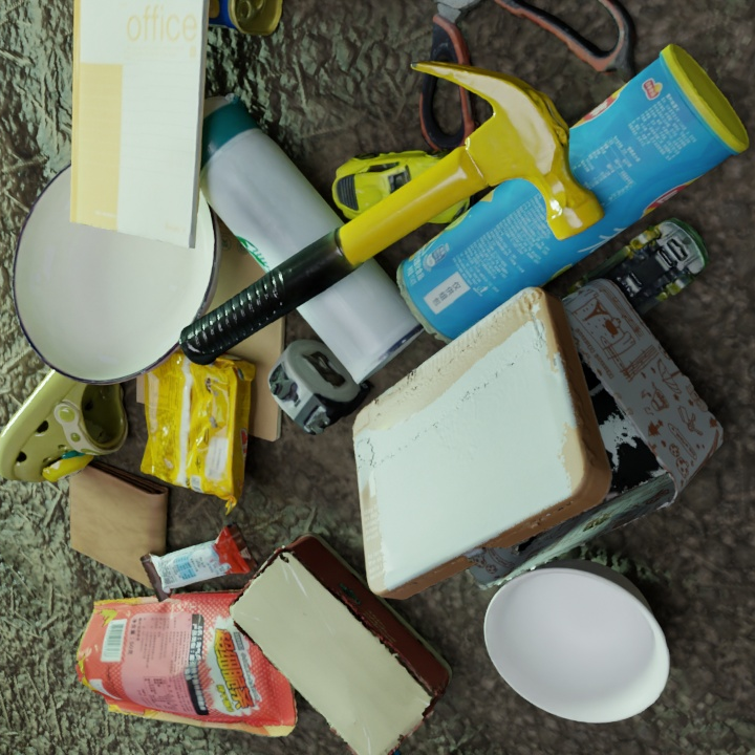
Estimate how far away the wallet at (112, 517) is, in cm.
89.3
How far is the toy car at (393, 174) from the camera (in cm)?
64.4
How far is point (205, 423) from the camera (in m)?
0.76
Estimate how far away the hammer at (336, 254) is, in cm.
60.1
